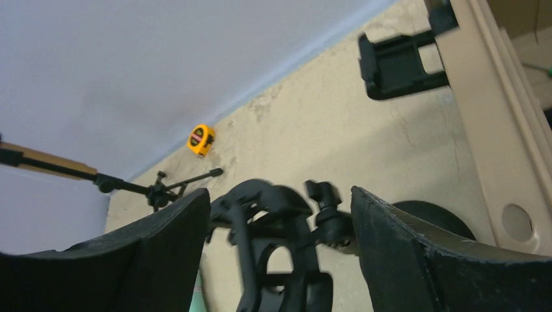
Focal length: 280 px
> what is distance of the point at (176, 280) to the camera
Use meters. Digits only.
0.10
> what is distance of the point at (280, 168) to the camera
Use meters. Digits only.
0.42
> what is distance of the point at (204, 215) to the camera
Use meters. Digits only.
0.13
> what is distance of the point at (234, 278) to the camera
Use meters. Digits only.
0.40
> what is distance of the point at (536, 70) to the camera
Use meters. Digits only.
0.27
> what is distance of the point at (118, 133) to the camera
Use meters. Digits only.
0.59
